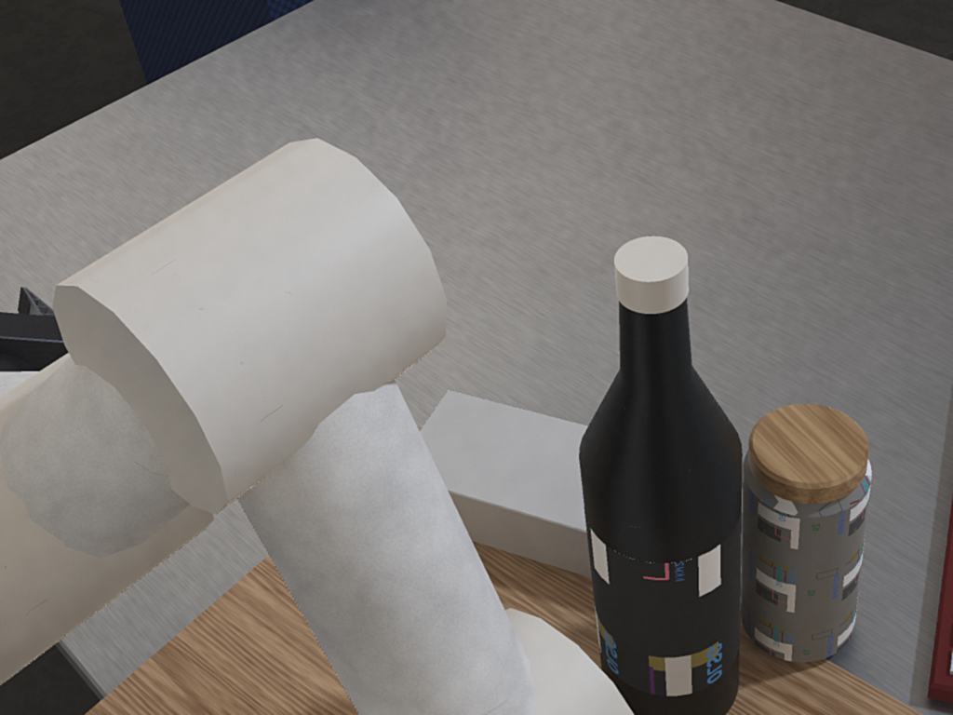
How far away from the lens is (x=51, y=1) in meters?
3.015

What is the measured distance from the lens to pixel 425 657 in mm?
516

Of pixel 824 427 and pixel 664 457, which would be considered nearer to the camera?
pixel 664 457

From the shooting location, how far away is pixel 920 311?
36.84 inches

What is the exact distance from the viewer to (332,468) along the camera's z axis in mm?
477

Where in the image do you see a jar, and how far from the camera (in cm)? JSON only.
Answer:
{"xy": [803, 531], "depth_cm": 65.5}

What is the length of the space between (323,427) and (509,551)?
369mm

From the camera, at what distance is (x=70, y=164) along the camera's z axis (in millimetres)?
1229

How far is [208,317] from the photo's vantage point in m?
0.432

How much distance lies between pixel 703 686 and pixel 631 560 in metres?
0.111

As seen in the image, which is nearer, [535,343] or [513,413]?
[513,413]

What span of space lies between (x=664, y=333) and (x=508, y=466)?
284 millimetres

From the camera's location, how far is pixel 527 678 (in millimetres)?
557

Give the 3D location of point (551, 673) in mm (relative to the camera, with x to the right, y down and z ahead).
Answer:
(32, 136, 567)

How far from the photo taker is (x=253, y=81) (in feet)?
4.266

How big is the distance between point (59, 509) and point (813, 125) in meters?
0.807

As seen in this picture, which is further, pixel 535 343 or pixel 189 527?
pixel 535 343

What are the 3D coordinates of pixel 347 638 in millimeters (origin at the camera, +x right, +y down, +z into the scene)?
(-50, 109, 512)
